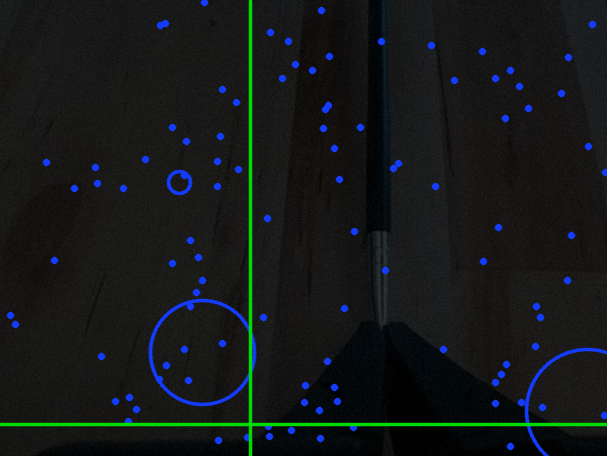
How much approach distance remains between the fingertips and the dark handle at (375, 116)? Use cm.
1.9 cm
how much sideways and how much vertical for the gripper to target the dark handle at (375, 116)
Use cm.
0.3 cm left, 4.9 cm up
